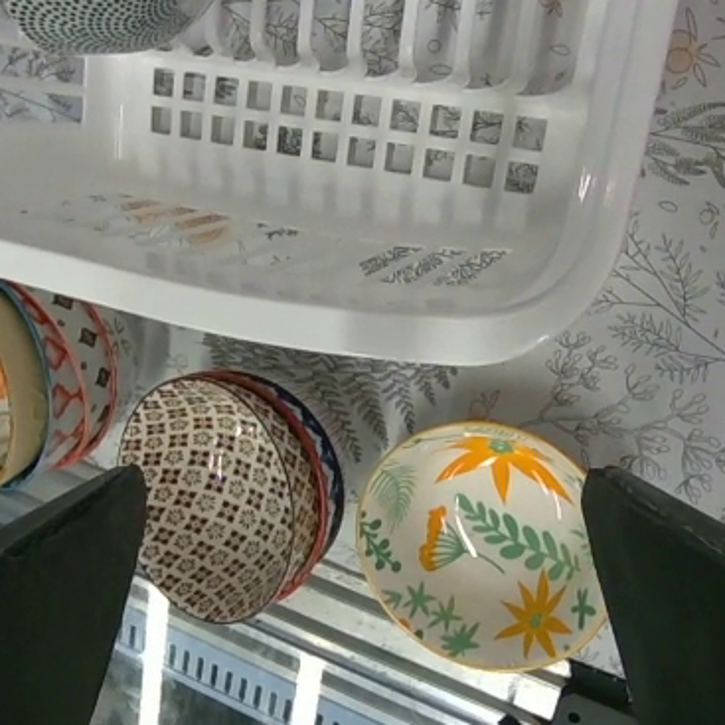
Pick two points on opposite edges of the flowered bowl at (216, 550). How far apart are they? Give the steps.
Actual span ~ 11.5 cm
Edges: (187, 377), (232, 620)
Span in the image = sqrt((232 - 187)**2 + (620 - 377)**2) = 247 px
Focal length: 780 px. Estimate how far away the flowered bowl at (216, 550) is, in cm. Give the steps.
Distance from the camera = focal length * actual span / span in the image = 780 * 11.5 / 247 = 36.3 cm
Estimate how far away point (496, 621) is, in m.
0.381
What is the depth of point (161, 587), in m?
0.380
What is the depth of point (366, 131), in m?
0.376
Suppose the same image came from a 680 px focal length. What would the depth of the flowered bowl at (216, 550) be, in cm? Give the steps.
Distance from the camera = focal length * actual span / span in the image = 680 * 11.5 / 247 = 31.7 cm
